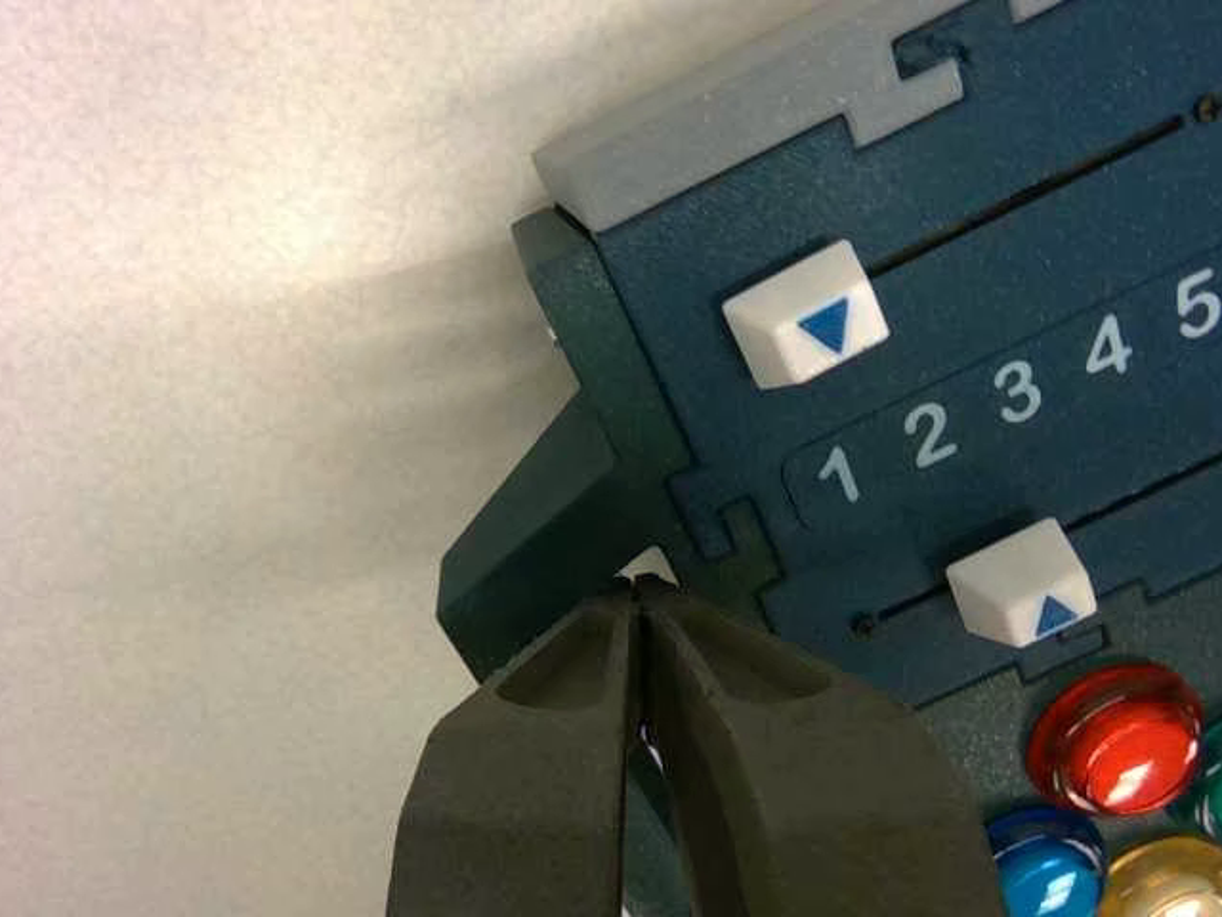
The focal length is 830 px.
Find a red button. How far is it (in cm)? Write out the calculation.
Pixel: (1114, 749)
Edges: (1106, 812), (1123, 666)
Span in pixels = √((1123 − 1106)² + (812 − 666)²) = 147 px
True span ≈ 2.7 cm
Distance from the camera = focal length × true span / span in pixels = 830 × 2.7 / 147 = 15.2 cm
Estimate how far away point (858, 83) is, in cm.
10.9
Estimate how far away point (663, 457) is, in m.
0.125
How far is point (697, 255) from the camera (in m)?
0.114
